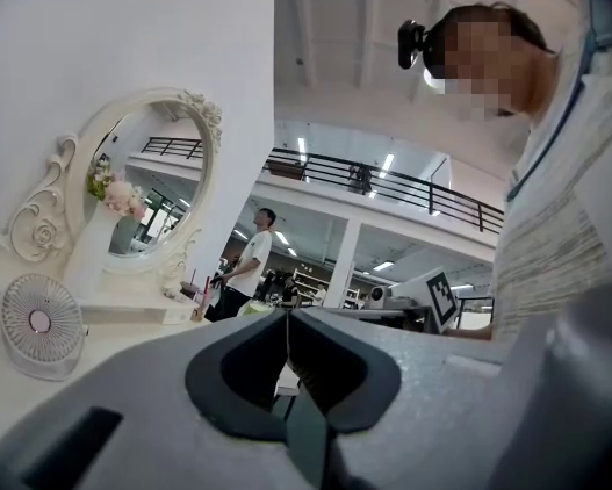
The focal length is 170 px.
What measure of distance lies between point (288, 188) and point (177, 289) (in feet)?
8.923

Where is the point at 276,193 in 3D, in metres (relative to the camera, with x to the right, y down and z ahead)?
(-0.533, -0.960, 3.122)

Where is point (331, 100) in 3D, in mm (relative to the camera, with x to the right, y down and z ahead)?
(731, -3593, 3553)

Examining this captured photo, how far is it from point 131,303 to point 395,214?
3.256m

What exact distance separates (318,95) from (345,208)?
3.247m

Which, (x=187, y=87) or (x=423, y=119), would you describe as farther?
(x=423, y=119)

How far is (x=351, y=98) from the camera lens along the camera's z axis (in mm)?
3459

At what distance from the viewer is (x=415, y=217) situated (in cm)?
280.8

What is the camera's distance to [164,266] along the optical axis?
574 mm

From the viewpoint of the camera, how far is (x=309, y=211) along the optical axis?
314.5cm

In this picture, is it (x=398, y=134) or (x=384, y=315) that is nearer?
(x=384, y=315)

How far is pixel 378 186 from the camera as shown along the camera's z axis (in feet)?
10.668

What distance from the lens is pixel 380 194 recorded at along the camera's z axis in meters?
3.169

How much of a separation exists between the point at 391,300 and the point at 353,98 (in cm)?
503.0

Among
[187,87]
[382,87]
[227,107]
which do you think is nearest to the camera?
[187,87]

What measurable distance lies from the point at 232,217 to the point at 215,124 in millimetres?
550

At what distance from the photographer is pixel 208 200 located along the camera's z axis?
2.288 feet

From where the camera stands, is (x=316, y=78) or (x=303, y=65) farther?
(x=316, y=78)

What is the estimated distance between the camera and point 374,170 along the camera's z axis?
130.83 inches

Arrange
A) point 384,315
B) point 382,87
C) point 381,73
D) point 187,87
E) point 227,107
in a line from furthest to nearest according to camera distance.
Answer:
point 382,87
point 381,73
point 227,107
point 187,87
point 384,315

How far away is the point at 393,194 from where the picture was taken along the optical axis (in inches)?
127.90

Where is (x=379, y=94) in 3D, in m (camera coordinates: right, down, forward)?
(1.930, -3.647, 3.317)

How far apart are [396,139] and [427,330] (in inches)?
193.52
